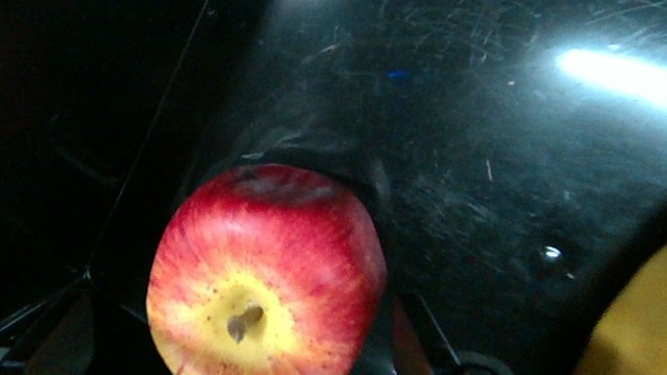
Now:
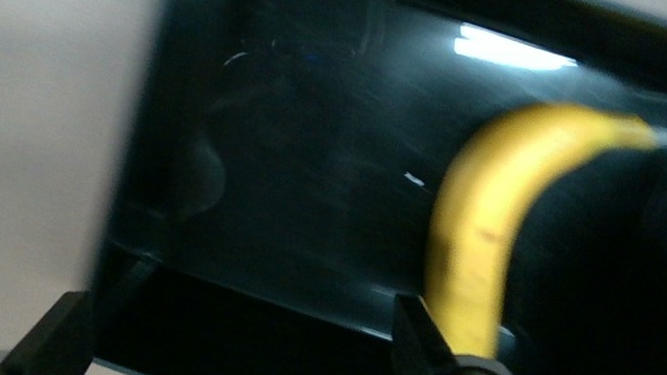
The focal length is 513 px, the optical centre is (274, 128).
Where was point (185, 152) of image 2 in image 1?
[169, 128]
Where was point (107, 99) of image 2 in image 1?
hidden
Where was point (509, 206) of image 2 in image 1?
out of view
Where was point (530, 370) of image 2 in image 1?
out of view
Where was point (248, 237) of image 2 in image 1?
hidden
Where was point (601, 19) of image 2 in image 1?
out of view
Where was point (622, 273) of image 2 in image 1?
out of view
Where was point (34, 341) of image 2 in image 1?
on the gripper
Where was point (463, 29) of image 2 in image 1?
out of view
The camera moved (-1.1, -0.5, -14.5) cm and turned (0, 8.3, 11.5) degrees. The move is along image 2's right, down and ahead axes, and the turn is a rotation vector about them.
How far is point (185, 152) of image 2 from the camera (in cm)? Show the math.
Same point in image 1: (169, 128)
Lens distortion: small
With the camera's turn undone = (169, 128) rotated by (0, -8.3, -11.5) degrees = (91, 157)
Shift in x = 91 - 185 = -94 px
Pixels from centre = 91 - 274 = -183 px
Depth = (focal length × move right - pixels from centre × move ahead) / shift = (513 × (-1.1) - (-183) × (-14.5)) / (-94) = (-564.3 - 2653.5) / (-94) = -3217.8 / (-94) = 34.2 cm
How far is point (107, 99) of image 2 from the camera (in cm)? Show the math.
Same point in image 1: hidden, so can't triangulate
Depth ≈ 34.4 cm
